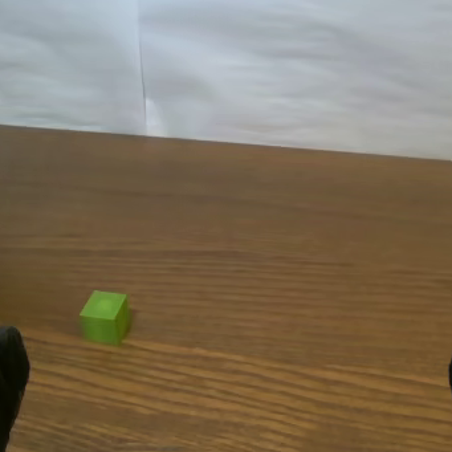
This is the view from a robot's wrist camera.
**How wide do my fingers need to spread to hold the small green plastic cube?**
3.5 centimetres.

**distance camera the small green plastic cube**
30.5 centimetres.

